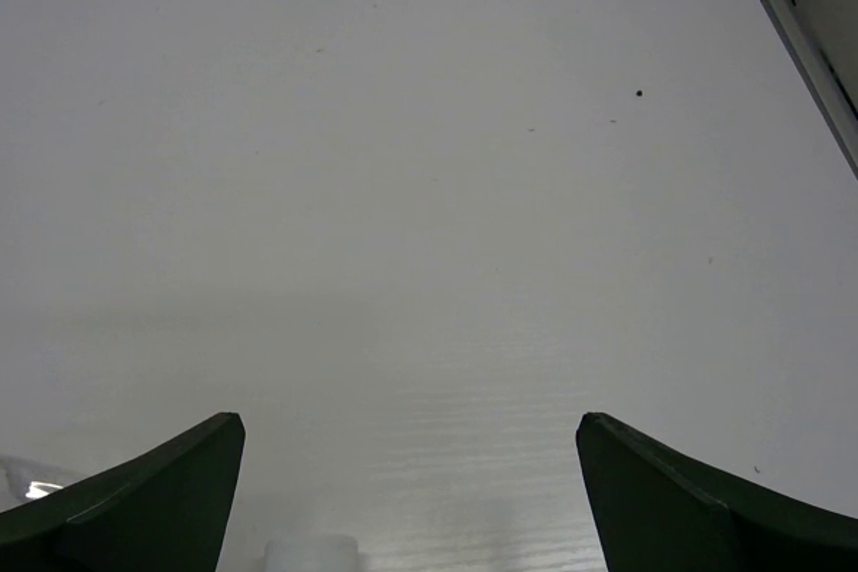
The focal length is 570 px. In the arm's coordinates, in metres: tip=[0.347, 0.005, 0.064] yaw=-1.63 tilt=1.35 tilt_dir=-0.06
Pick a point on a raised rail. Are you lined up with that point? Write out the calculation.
Raised rail: at (819, 59)
Spot straight below the gripper: (415, 497)
Offset right in the image ≈ 0.253 m
Offset up in the image ≈ 0.265 m
Image right, in the arm's axes = (cos(yaw), sin(yaw)) = (cos(-1.63), sin(-1.63)) = (-0.059, -0.998)
Image up, in the arm's axes = (-sin(yaw), cos(yaw)) = (0.998, -0.059)
Move = offset right · image right + offset up · image up = 0.253 · (-0.059, -0.998) + 0.265 · (0.998, -0.059) = (0.250, -0.268) m
New position = tip + move = (0.347, 0.005) + (0.250, -0.268) = (0.597, -0.263) m
Distance to move = √(0.250² + (-0.268)²) = 0.367 m
Lined up (within 0.02 m)? 0.367 ≥ 0.02, so no
